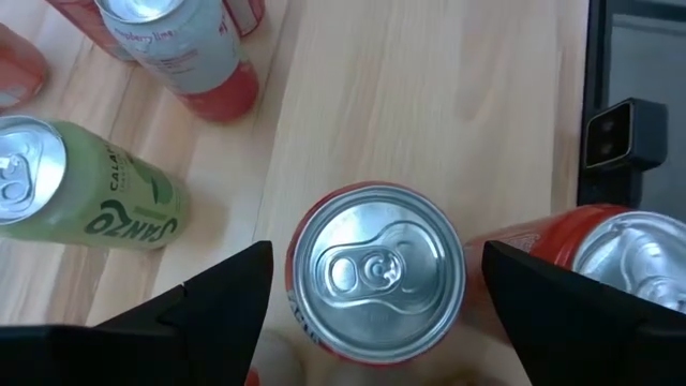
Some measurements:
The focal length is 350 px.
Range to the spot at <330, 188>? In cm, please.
approximately 24.0 centimeters

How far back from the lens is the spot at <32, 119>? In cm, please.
approximately 16.6 centimeters

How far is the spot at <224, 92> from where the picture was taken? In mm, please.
approximately 254 millimeters

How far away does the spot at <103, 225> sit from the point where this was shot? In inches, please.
approximately 7.7 inches

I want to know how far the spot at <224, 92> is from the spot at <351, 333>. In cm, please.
approximately 21.4 centimeters

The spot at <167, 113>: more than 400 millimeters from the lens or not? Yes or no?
no

